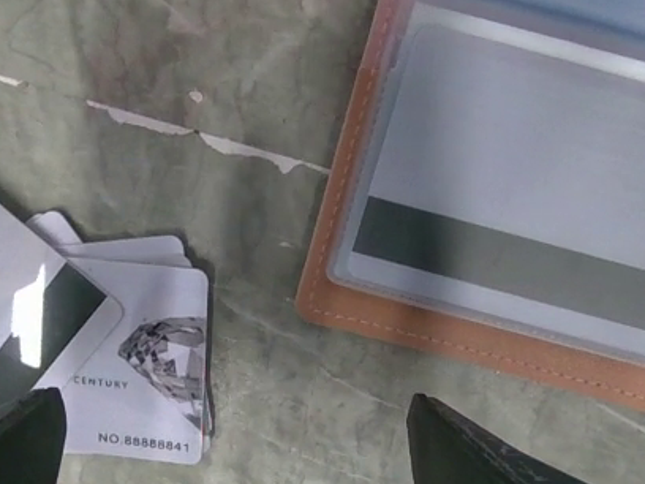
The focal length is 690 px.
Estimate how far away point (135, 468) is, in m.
0.19
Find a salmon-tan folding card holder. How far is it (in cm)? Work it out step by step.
Pixel: (587, 184)
Endpoints: (536, 379), (636, 41)
Size in the image = sqrt((636 - 536)^2 + (379 - 41)^2) = 352 px
Real size: about 7.6 cm
Distance from the camera = focal length * real size / size in the image = 690 * 7.6 / 352 = 14.9 cm
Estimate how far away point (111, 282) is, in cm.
16.7
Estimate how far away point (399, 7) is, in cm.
14.0
